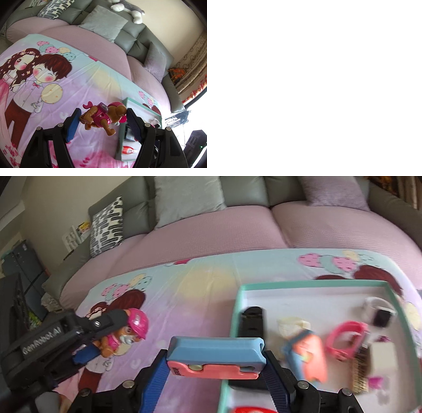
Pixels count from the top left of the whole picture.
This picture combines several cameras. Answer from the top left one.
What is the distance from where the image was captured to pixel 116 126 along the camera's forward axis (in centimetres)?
23.6

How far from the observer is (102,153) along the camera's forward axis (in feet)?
0.538

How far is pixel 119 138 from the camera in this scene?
8.21 inches

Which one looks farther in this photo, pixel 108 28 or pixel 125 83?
pixel 108 28

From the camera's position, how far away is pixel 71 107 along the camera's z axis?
0.659 feet

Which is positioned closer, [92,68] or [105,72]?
[92,68]

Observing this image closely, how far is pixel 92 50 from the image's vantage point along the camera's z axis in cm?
43.4

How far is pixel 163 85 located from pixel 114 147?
3.922ft

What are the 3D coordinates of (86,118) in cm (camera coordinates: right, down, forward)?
(-2.0, 3.5, 8.8)

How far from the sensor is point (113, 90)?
315mm

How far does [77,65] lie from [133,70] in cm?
49.9

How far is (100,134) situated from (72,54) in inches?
13.12

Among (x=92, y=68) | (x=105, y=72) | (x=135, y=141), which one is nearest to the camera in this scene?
(x=135, y=141)

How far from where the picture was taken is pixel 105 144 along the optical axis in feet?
0.606

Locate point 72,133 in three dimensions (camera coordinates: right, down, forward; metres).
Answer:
(-0.033, 0.048, 0.072)

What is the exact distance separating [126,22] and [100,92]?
2.999 feet

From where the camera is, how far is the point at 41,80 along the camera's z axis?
0.184m

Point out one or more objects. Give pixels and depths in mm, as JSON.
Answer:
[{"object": "bedsheet", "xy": [80, 82], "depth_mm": 256}]
